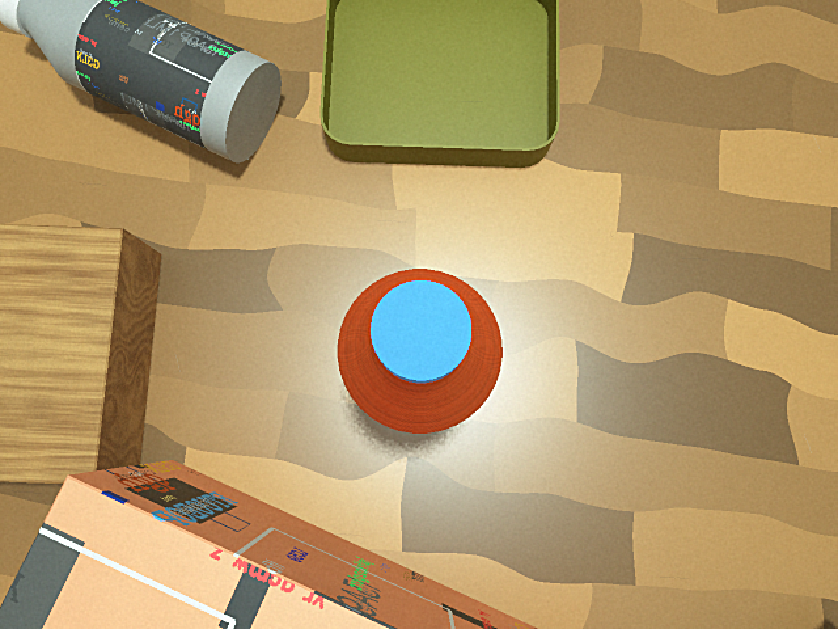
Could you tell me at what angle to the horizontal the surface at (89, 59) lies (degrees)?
40
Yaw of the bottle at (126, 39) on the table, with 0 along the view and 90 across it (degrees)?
66
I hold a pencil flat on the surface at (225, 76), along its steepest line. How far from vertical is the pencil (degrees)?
86
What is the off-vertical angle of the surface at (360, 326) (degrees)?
28
